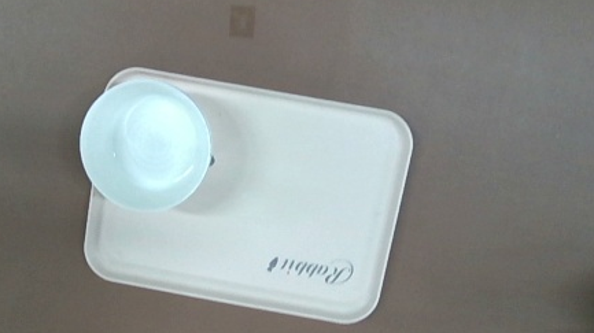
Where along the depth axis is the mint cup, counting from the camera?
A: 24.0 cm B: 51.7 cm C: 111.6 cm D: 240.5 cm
B
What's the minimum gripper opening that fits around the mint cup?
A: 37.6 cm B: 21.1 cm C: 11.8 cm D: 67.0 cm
C
